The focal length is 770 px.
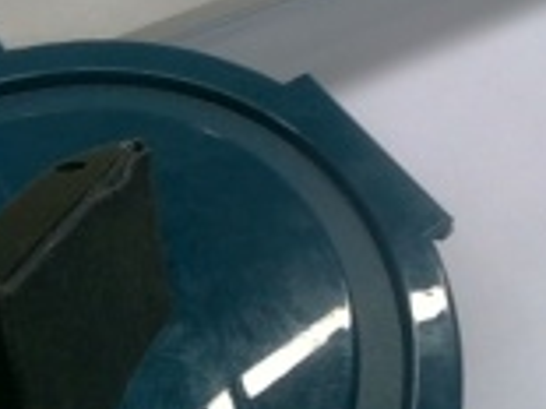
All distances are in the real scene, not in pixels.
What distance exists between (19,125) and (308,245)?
68 mm

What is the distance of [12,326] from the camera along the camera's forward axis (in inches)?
2.92

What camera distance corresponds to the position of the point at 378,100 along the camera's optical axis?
259mm

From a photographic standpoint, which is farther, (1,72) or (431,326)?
(1,72)

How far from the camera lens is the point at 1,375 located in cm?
7.5

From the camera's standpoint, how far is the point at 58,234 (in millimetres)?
83

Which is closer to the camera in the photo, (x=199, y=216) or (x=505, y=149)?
(x=199, y=216)

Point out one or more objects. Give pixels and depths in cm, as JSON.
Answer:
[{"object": "blue lid", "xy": [220, 354], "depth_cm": 14.8}]

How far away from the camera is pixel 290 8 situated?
10.99 inches

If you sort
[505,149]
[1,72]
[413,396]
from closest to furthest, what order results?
[413,396] < [1,72] < [505,149]

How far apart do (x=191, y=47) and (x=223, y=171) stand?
0.112m

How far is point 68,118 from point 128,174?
0.267 feet

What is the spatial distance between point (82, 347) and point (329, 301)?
0.240ft

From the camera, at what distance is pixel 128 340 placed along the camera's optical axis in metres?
0.098

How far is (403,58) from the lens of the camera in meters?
0.269

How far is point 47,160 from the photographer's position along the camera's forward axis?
0.551 feet

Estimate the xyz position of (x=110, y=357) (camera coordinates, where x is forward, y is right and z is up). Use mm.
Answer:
(93, -19, -18)

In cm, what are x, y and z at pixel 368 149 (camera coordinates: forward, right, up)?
(16.9, 2.2, 1.2)
